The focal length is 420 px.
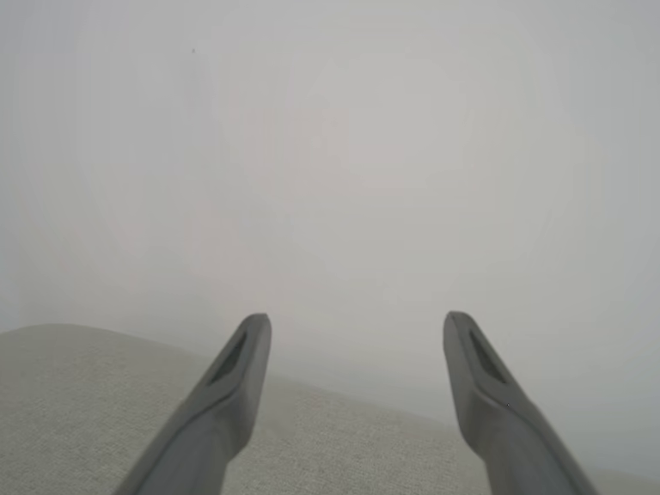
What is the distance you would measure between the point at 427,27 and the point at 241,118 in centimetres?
24.1

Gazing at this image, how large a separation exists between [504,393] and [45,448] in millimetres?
392

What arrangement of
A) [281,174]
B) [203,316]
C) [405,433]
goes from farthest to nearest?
[203,316] > [281,174] > [405,433]

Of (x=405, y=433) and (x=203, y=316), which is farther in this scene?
(x=203, y=316)

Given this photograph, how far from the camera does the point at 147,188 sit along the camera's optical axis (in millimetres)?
637

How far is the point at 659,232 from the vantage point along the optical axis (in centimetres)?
39.8

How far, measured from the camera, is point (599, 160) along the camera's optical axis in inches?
16.00

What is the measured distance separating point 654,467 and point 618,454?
0.132ft

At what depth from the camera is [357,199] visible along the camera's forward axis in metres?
0.51

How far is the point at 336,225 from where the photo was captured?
53.1 cm

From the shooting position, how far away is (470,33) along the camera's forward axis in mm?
428

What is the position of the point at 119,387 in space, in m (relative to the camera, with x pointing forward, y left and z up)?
(0.423, 0.210, -0.140)

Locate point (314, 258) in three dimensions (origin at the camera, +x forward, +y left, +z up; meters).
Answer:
(0.555, 0.019, -0.015)

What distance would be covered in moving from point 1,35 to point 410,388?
0.80m

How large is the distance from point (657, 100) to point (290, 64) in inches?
14.65

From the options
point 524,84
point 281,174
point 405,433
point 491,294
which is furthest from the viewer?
point 281,174

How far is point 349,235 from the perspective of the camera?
52.7cm

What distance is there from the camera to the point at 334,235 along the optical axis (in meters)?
0.54

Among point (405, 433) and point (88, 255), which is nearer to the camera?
point (405, 433)

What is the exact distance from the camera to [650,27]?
37.0cm

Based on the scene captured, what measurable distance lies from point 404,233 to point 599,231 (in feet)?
0.66

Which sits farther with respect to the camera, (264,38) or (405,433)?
(264,38)

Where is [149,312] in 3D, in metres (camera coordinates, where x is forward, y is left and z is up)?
(0.703, 0.295, -0.107)
